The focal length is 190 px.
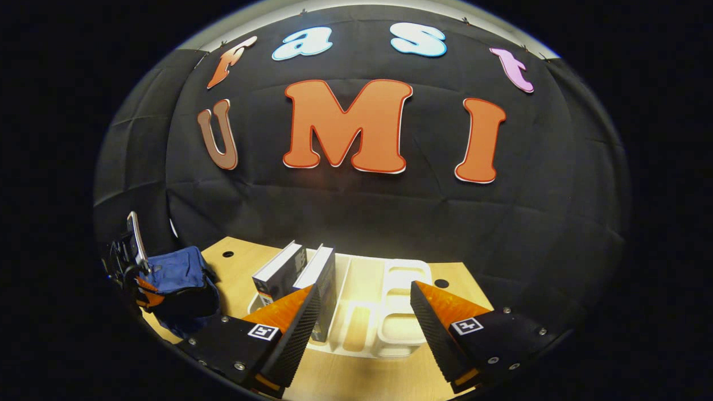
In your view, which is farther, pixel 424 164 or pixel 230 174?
pixel 230 174

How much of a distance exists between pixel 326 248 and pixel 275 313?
291 millimetres

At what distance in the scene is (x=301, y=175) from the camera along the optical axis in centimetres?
55.0

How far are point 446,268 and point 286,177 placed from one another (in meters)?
0.693

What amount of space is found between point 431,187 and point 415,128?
0.200 metres

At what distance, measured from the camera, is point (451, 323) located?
0.070 m

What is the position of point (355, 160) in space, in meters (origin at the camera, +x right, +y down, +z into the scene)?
(-0.003, -0.126, 0.503)

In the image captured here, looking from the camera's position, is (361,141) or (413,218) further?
(413,218)

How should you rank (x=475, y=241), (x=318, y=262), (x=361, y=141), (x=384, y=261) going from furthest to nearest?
(x=475, y=241), (x=361, y=141), (x=384, y=261), (x=318, y=262)

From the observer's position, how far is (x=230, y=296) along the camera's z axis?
397 mm

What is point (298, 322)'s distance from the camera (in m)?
0.084

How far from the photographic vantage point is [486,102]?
0.367 meters

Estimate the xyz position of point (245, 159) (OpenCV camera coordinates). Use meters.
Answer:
(-0.388, -0.165, 0.546)

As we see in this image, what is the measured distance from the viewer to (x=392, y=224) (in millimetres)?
583

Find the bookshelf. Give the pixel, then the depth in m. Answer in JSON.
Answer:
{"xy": [391, 331], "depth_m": 0.231}

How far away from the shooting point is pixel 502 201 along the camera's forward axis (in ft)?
1.566

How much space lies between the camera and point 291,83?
42.9cm

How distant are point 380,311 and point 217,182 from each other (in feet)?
2.643
